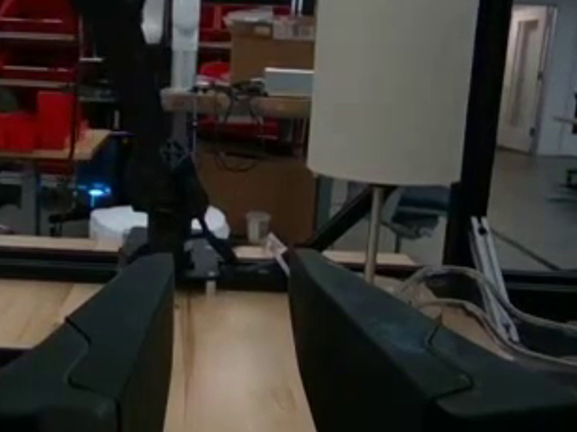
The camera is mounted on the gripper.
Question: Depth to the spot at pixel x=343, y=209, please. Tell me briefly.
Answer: About 0.75 m from the camera.

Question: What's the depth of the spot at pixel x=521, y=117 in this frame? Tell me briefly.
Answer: About 5.67 m from the camera.

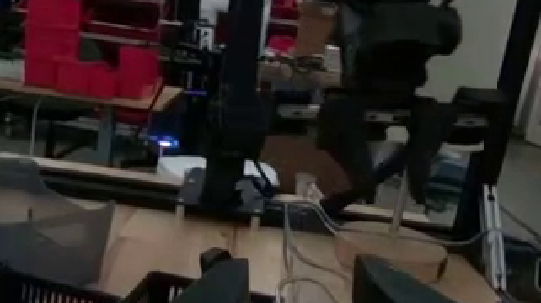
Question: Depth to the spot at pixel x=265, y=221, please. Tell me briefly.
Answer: About 0.76 m from the camera.

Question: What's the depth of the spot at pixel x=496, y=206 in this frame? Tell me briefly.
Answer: About 0.72 m from the camera.

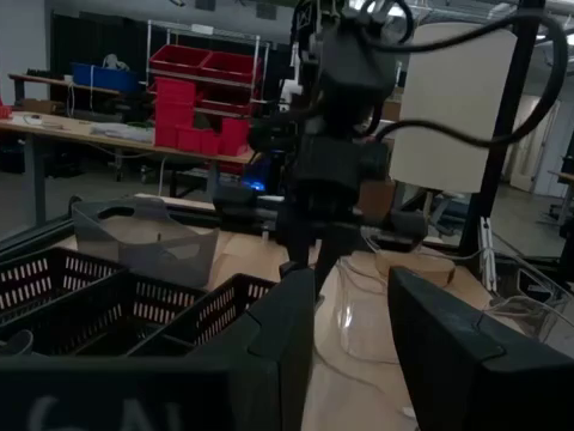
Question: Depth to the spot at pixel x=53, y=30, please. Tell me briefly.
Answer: About 4.54 m from the camera.

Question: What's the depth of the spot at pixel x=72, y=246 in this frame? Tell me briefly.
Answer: About 0.61 m from the camera.

